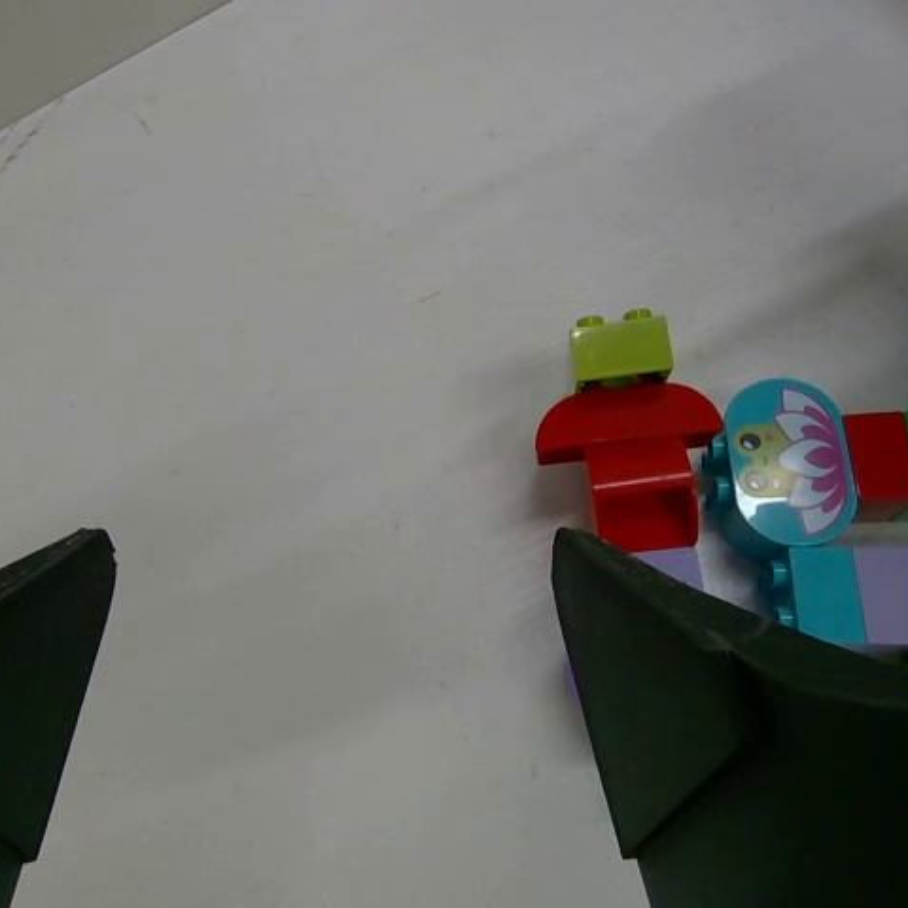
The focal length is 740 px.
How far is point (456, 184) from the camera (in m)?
0.38
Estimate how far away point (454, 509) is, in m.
0.32
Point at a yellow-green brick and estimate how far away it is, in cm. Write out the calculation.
Location: (625, 350)
Opposite edges: (571, 355), (669, 341)
Size in the image = sqrt((669 - 571)^2 + (355 - 341)^2) = 99 px
Real size: about 3.2 cm
Distance = focal length * real size / size in the image = 740 * 3.2 / 99 = 23.9 cm
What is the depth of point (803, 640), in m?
0.09
